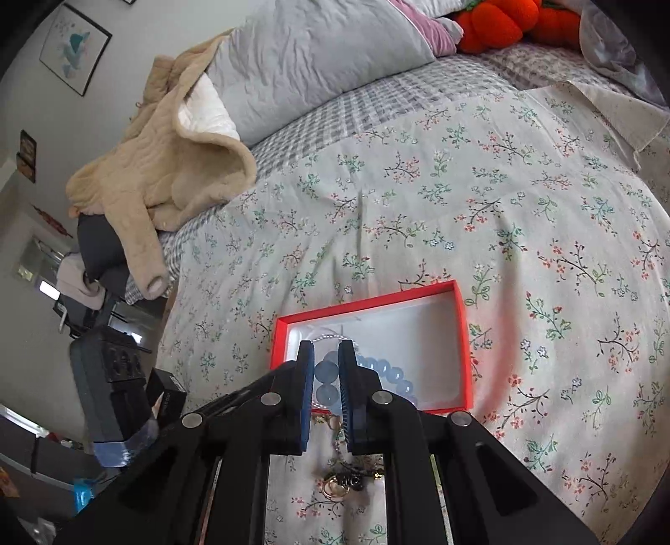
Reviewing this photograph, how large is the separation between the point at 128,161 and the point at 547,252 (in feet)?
4.336

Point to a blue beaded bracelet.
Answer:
(385,372)

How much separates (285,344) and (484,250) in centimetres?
22.6

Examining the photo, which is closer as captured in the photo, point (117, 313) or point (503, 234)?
point (503, 234)

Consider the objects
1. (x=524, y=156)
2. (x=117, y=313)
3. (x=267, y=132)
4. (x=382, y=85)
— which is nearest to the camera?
(x=524, y=156)

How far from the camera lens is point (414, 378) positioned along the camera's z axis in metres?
0.175

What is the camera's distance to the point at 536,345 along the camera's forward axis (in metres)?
0.157

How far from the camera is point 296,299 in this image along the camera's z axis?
1.100ft

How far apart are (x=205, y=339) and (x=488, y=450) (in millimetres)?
458

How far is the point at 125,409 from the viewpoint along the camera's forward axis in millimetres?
95

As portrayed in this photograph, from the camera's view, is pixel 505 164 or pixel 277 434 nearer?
pixel 277 434

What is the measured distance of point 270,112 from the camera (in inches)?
23.08

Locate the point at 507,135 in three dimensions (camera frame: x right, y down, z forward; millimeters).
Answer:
(252, -207, 249)

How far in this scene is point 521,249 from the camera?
19.3 cm

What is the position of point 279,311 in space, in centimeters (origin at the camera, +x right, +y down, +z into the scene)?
(-6.7, 3.8, 35.1)

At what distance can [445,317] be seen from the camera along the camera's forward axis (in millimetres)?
178

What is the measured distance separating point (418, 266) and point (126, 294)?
1.456 meters

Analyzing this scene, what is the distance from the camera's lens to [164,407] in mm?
368
